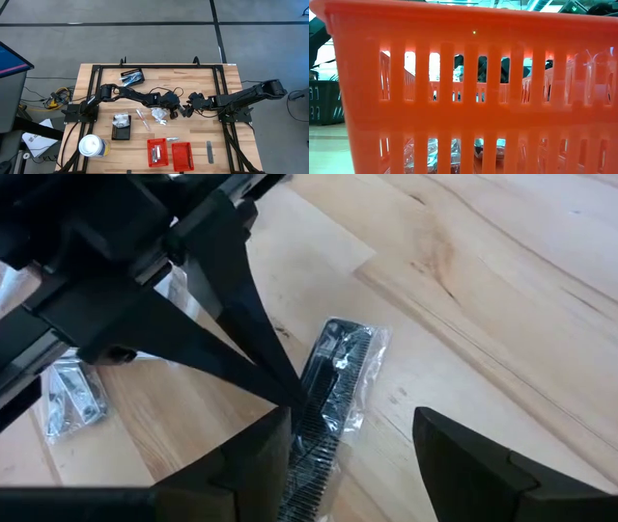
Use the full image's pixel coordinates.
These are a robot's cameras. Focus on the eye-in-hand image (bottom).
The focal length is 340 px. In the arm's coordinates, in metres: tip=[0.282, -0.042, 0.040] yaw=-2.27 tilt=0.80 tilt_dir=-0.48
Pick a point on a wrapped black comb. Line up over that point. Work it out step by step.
Wrapped black comb: pixel (331, 396)
Going straight down, the gripper lands at: (368, 447)
Offset right in the picture ≈ -0.017 m
Offset up in the picture ≈ 0.026 m
Picture right, in the arm's axes = (cos(yaw), sin(yaw)) = (cos(-2.27), sin(-2.27)) = (-0.644, -0.765)
Picture up, in the arm's axes = (-sin(yaw), cos(yaw)) = (0.765, -0.644)
Move = offset right × picture right + offset up × picture up = -0.017 × (-0.644, -0.765) + 0.026 × (0.765, -0.644) = (0.031, -0.004) m
Target = tip + move = (0.282, -0.042) + (0.031, -0.004) = (0.313, -0.046) m
Length of the move = √(0.031² + (-0.004)²) = 0.031 m
Lined up before the move (within 0.02 m)? 0.031 ≥ 0.02, so no
